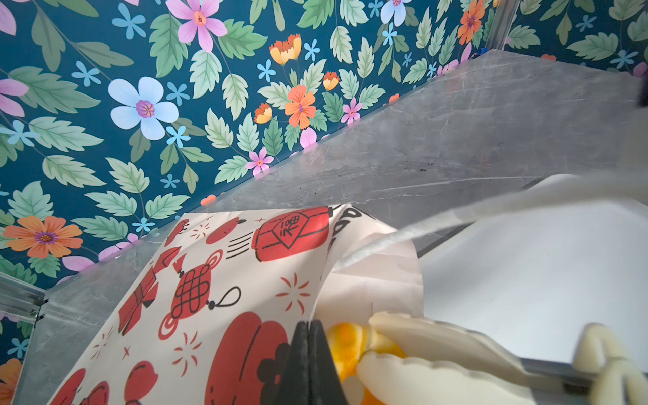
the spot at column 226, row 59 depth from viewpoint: 36.5 cm.
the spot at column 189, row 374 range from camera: 12.4 cm.
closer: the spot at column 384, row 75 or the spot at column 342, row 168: The spot at column 342, row 168.
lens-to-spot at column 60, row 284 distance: 42.3 cm.
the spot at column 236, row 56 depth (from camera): 36.9 cm.
